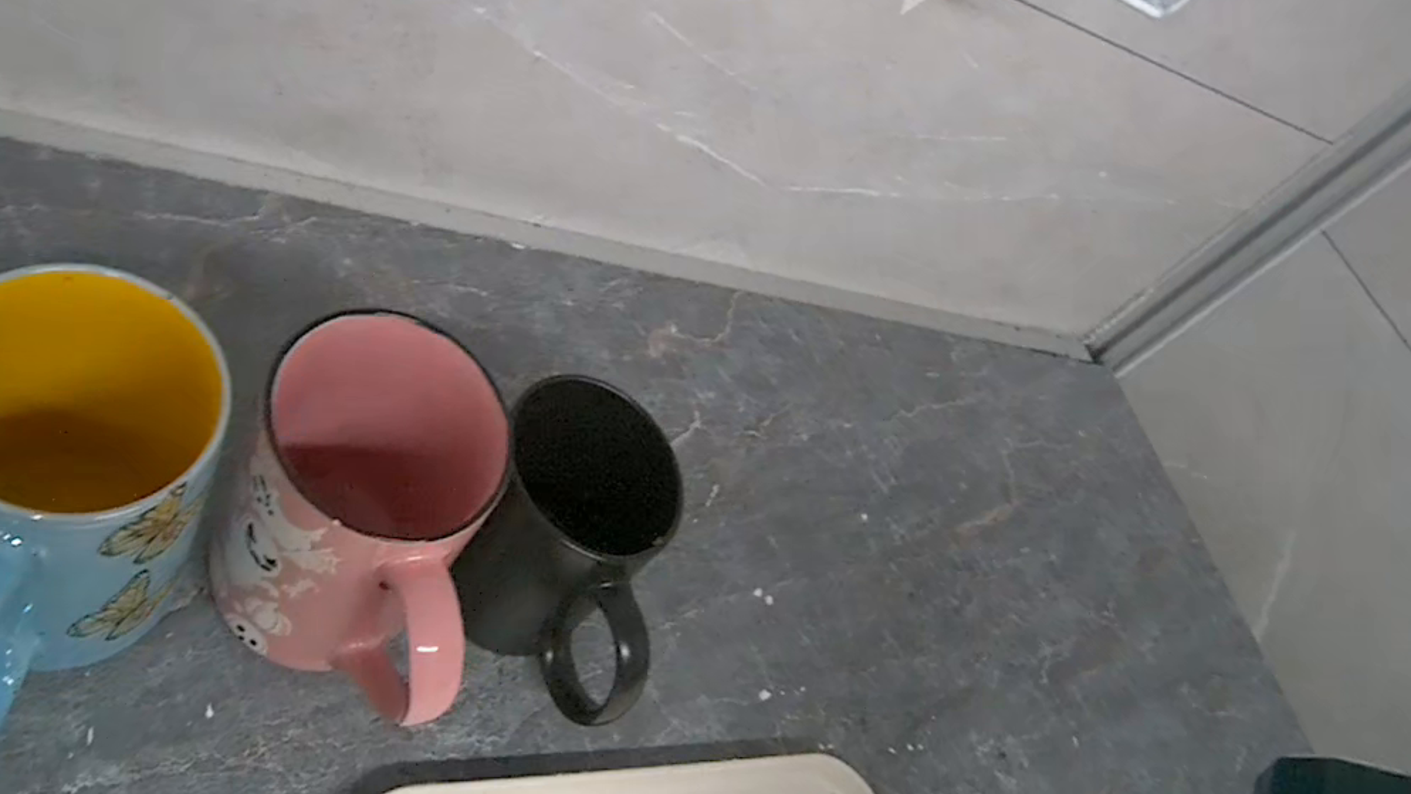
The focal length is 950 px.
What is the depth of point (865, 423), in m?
0.646
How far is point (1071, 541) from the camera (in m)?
0.687
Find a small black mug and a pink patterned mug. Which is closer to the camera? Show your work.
Small black mug: at (537, 577), depth ≈ 37.9 cm
Pink patterned mug: at (317, 577), depth ≈ 32.0 cm
Depths: 32.0 < 37.9
Closer: pink patterned mug
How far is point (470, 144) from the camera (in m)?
0.557
